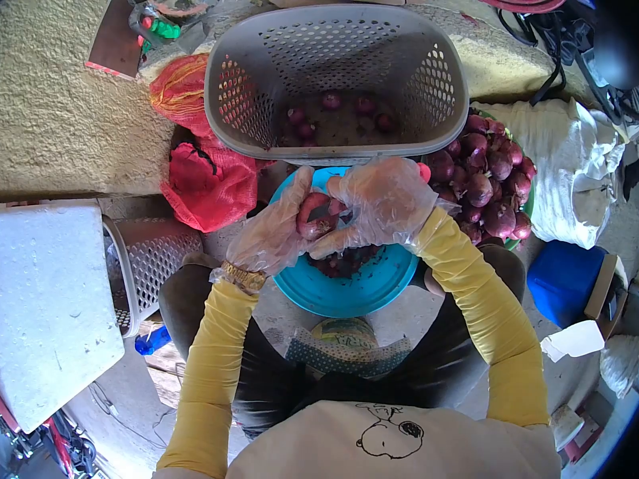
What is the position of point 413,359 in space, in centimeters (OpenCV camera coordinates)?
(16.6, 20.6, 36.9)

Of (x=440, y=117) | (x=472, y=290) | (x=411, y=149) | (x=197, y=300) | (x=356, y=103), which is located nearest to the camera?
(x=472, y=290)

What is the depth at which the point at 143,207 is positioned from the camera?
80.3 centimetres

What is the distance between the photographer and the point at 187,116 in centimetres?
44.8

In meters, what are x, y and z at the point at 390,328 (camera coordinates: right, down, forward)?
(0.254, 0.310, 0.803)

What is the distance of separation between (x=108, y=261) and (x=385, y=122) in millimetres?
1032

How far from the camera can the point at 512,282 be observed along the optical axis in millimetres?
254

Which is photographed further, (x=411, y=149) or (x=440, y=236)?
(x=411, y=149)

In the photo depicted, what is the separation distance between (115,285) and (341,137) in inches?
37.95

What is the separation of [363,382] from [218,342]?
0.262 m

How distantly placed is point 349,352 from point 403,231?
0.287m

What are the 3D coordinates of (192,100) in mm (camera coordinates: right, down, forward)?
(-281, -320, 443)

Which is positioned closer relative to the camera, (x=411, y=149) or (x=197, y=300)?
(x=197, y=300)

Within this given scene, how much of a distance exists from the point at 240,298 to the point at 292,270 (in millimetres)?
437

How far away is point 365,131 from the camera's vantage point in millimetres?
710

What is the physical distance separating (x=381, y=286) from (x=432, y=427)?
1.502ft

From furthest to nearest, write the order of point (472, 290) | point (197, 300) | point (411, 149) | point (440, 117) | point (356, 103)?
point (356, 103) → point (440, 117) → point (411, 149) → point (197, 300) → point (472, 290)

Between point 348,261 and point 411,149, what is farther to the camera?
point 348,261

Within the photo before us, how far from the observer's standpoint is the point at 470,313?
0.795ft

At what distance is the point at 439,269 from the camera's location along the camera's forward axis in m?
0.249

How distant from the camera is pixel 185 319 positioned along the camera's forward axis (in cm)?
27.4

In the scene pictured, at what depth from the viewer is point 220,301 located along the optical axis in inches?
10.02

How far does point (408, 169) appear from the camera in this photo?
0.241 meters
